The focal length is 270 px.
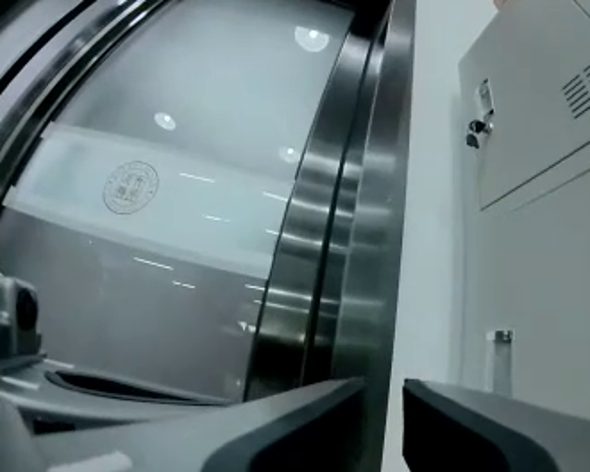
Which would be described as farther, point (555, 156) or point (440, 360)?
point (440, 360)

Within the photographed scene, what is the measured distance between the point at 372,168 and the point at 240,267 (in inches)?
12.80

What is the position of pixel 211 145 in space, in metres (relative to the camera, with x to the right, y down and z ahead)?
(-0.205, -0.213, 0.662)

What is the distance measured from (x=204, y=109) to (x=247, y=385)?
2.134ft

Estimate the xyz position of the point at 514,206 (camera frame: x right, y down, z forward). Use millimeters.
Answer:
(265, -42, 259)

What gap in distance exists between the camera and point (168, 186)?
2.016ft

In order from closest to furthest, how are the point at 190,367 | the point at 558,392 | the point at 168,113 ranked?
the point at 558,392 → the point at 190,367 → the point at 168,113

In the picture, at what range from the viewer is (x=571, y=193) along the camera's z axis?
17.5cm

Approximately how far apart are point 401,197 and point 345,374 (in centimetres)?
25.9

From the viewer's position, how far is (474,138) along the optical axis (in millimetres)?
344

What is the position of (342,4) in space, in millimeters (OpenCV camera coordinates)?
(133, -1026, 998)

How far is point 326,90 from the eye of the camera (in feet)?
2.51

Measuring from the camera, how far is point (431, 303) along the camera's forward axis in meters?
0.33

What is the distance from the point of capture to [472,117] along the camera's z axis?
0.40m

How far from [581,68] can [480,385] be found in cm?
41.1

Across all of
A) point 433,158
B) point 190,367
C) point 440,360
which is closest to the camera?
point 440,360

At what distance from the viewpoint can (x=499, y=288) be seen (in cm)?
25.4

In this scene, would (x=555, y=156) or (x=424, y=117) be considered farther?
(x=424, y=117)

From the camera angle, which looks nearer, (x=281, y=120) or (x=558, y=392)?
(x=558, y=392)

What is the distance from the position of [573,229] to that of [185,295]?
24.03 inches

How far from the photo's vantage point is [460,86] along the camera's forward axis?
482 millimetres

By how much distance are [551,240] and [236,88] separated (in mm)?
810

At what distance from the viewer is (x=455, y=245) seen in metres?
0.37
